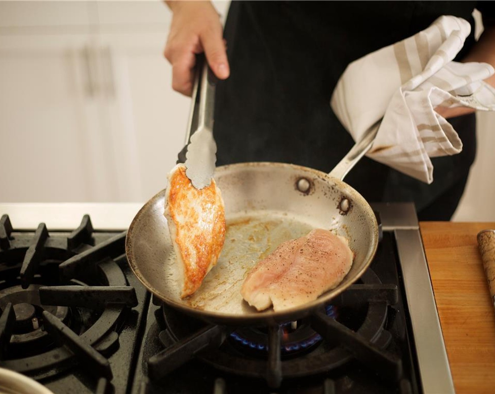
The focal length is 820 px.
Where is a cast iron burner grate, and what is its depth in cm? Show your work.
Location: (282, 364)
Endpoints: (149, 358), (389, 332)
Size in the image = √((389 - 149)² + (358 - 332)²) = 241 px
Physical size ≈ 23.1 cm
Distance = focal length × physical size / size in the image = 820 × 23.1 / 241 = 78.6 cm
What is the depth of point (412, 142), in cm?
94.9
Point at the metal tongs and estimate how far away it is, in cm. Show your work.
Location: (201, 128)
Endpoints: (198, 188), (204, 56)
Size in the image = √((204 - 198)² + (188 - 56)²) = 132 px
Physical size ≈ 15.0 cm
Distance = focal length × physical size / size in the image = 820 × 15.0 / 132 = 93.2 cm
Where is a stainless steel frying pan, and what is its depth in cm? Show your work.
Location: (258, 234)
Endpoints: (139, 279), (361, 196)
Size in the image = √((361 - 139)² + (279 - 196)²) = 237 px
Physical size ≈ 27.4 cm
Distance = focal length × physical size / size in the image = 820 × 27.4 / 237 = 94.8 cm
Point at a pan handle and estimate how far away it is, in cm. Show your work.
Location: (356, 152)
Endpoints: (334, 177), (381, 119)
Size in the image = √((381 - 334)² + (177 - 119)²) = 75 px
Physical size ≈ 8.8 cm
Distance = focal length × physical size / size in the image = 820 × 8.8 / 75 = 96.2 cm
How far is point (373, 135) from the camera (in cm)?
98.5
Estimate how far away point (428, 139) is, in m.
0.95
